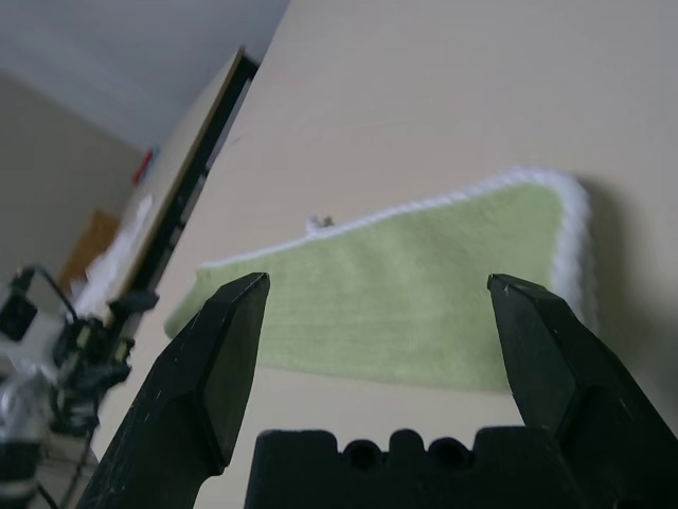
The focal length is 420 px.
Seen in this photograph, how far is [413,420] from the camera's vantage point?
8.42 inches

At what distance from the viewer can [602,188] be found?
0.651ft

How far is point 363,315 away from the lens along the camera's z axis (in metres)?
0.272

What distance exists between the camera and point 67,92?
2.189 metres

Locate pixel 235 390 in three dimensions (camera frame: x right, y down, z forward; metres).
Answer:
(-0.022, 0.031, 0.096)

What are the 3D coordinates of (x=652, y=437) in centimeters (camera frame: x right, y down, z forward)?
(5.1, 2.9, 6.5)

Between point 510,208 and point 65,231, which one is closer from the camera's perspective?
point 510,208

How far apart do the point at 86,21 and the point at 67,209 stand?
92.4 cm

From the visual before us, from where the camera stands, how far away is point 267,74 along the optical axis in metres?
0.951

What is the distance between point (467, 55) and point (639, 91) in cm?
16.7

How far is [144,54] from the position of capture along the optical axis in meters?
1.929

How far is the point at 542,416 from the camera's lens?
0.087 m

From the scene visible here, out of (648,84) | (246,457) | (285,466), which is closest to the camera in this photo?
(285,466)

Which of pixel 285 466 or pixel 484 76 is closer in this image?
pixel 285 466

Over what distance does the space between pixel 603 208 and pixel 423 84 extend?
23.6 cm

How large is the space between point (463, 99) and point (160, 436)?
0.323 m

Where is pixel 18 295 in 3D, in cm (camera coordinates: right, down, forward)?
(-29.1, 3.6, 37.9)

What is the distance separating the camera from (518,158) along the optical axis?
248mm

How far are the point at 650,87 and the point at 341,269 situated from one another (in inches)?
8.32

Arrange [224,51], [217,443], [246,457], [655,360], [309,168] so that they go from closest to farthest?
[217,443]
[655,360]
[246,457]
[309,168]
[224,51]

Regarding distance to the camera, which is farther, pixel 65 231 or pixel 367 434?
pixel 65 231

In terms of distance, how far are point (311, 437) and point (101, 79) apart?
2547 millimetres

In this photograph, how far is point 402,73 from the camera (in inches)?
16.65
